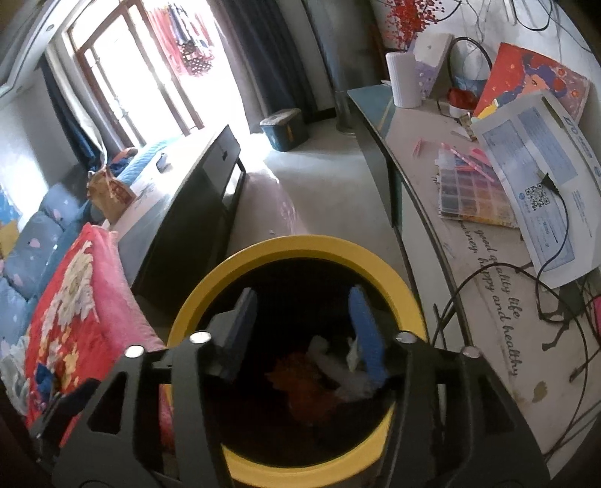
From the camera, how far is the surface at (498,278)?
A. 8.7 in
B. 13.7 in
A
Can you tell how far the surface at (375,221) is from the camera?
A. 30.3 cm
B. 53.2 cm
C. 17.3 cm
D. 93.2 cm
D
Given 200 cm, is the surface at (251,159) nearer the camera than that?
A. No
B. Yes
B
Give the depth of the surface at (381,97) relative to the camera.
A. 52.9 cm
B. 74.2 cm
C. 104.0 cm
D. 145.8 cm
B
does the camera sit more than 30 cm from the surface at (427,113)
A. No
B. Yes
B
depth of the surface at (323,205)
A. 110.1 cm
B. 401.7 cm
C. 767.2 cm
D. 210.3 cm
A
